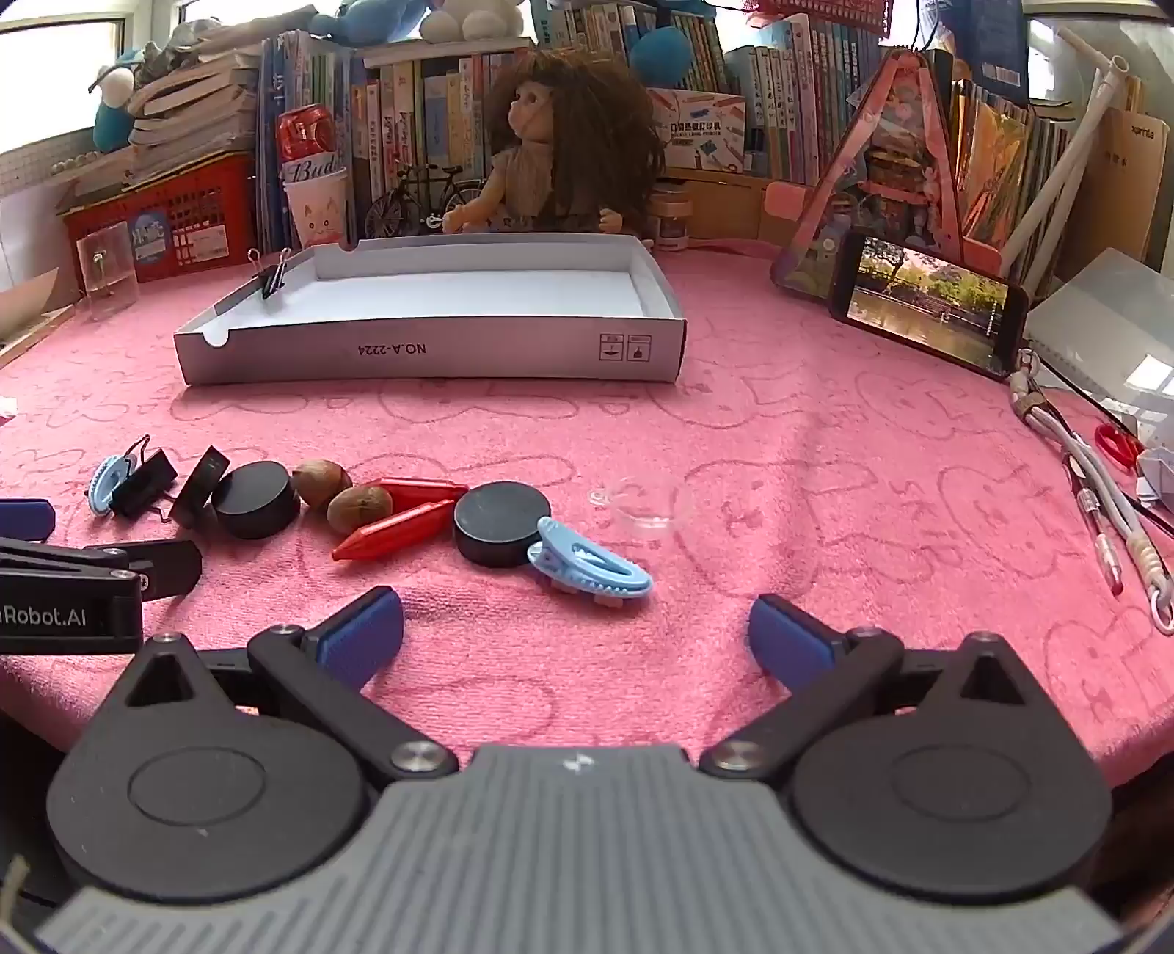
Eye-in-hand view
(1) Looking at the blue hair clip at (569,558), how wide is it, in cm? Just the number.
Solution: 1.6
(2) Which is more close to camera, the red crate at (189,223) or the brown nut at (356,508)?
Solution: brown nut
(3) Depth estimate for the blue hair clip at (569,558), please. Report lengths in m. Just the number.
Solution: 0.160
